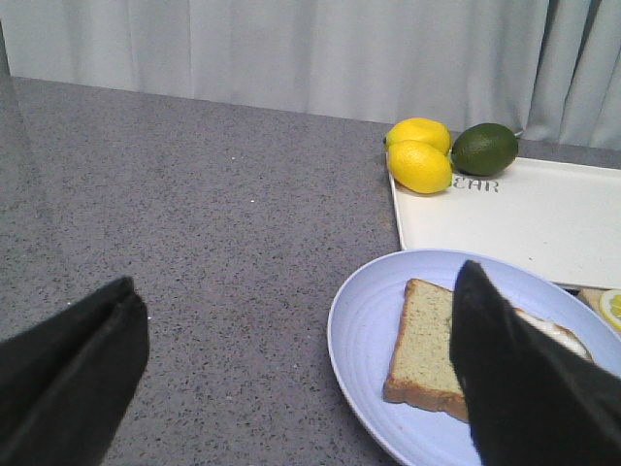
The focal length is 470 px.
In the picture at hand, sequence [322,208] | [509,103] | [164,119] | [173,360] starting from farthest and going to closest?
[509,103] > [164,119] > [322,208] > [173,360]

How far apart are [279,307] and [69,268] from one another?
18.5 centimetres

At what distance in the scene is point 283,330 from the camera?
1.236 ft

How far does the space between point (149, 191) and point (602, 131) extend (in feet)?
2.230

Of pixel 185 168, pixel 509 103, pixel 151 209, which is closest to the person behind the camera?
pixel 151 209

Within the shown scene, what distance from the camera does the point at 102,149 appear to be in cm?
59.5

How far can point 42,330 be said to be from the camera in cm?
7.5

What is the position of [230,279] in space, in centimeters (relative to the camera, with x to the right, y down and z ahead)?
(-7.1, 6.0, 42.0)

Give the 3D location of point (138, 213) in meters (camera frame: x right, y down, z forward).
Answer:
(-0.178, 0.002, 0.490)

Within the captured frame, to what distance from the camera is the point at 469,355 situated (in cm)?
9.8

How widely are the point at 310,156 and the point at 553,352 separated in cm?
56.9

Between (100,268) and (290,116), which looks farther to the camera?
(290,116)

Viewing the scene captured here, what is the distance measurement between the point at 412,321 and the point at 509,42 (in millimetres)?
505

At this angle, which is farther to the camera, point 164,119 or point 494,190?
point 164,119

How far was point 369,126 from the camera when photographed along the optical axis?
745 millimetres

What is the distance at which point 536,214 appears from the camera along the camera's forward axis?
1.843ft

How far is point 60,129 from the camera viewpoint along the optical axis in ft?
2.064

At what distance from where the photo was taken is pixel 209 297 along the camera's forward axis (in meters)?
0.399

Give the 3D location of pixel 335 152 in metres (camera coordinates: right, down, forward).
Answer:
(0.033, -0.081, 0.654)

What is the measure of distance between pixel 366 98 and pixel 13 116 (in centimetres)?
50.3

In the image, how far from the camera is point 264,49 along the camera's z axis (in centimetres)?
71.7

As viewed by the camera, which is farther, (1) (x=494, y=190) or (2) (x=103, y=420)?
(1) (x=494, y=190)

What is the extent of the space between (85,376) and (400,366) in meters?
0.280
